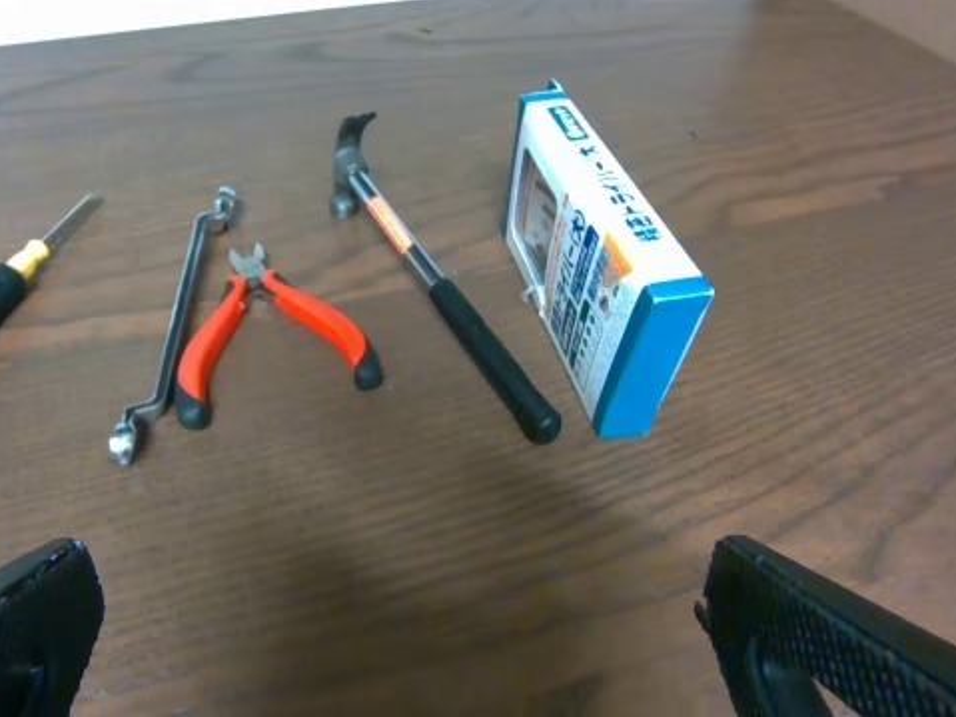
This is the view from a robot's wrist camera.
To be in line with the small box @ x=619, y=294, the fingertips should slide 7.6 cm to the right.
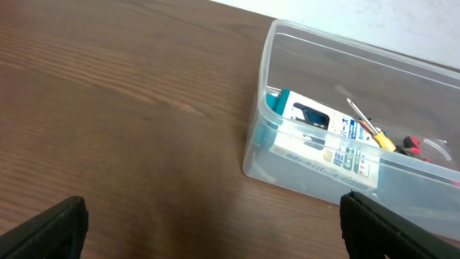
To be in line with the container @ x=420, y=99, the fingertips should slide 26.3 cm to the right.
